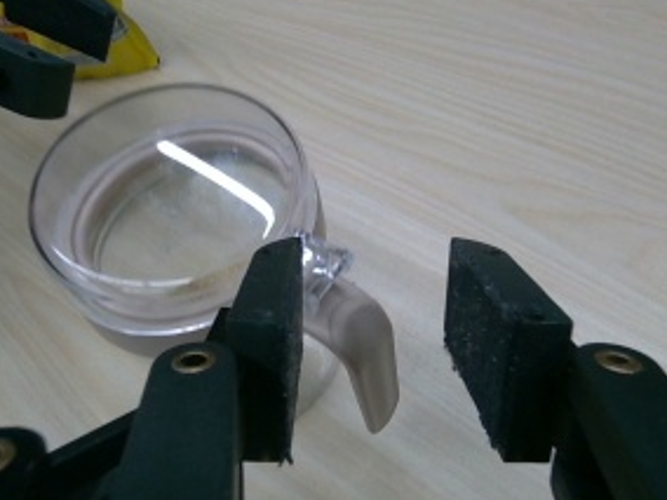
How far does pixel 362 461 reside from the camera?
0.196 metres

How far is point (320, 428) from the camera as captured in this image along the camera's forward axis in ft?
0.669

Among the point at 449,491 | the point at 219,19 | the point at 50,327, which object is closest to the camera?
the point at 449,491

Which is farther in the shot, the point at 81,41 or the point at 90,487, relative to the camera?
the point at 81,41

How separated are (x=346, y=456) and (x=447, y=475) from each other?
0.038 m

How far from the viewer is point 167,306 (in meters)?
0.129

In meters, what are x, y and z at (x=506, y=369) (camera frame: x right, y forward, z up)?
(0.026, 0.076, -0.018)

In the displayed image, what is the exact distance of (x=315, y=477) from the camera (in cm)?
19.4

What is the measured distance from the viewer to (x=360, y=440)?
20.0 centimetres

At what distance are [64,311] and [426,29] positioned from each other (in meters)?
0.286

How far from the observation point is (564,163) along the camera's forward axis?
0.271 m

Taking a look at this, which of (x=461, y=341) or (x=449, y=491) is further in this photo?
(x=449, y=491)

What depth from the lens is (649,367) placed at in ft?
0.225

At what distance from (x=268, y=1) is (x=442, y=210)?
0.240 m

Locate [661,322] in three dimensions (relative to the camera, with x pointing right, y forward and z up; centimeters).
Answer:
(13.9, 21.6, -3.1)

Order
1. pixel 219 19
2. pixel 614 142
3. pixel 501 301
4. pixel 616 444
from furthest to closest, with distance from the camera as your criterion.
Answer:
pixel 219 19, pixel 614 142, pixel 501 301, pixel 616 444

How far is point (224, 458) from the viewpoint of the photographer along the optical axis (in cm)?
5.3

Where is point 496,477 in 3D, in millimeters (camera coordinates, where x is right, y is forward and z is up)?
(60, 188, -84)

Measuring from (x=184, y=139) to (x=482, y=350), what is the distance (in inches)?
4.90

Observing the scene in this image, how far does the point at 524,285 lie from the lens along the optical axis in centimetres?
8.3

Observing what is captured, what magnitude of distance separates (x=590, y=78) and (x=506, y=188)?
107 mm

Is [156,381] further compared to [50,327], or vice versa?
[50,327]

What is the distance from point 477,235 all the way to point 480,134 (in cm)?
7.1
